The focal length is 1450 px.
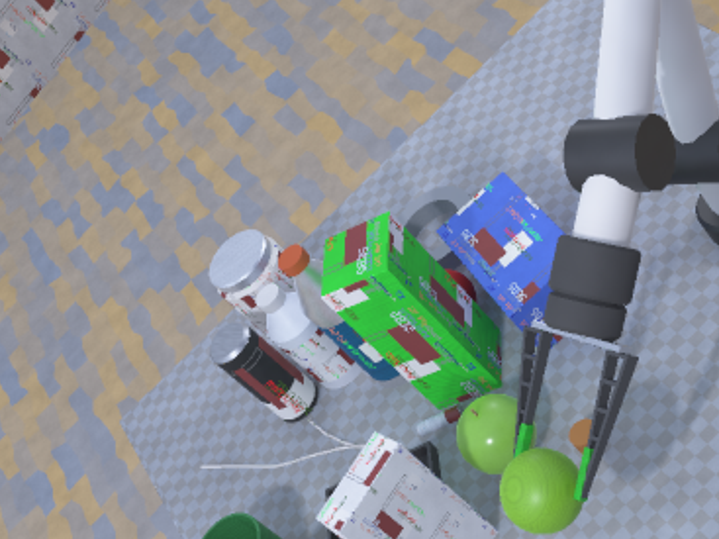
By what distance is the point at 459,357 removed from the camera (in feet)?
4.64

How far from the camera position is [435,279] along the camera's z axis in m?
1.41

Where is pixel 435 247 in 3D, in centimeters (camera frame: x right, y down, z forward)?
(8.6, -2.4, 163.5)

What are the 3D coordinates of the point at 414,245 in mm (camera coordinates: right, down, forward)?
(53, -22, 1391)

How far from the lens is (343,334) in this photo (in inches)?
58.05

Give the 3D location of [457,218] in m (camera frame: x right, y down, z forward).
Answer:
(0.104, -0.054, 1.529)

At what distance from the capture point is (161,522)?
2.79 meters

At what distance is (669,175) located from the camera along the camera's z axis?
1128mm

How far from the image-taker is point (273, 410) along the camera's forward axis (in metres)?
1.59

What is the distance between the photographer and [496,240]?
1.47 m

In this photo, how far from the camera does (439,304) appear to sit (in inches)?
54.81

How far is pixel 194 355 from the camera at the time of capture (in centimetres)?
178.2
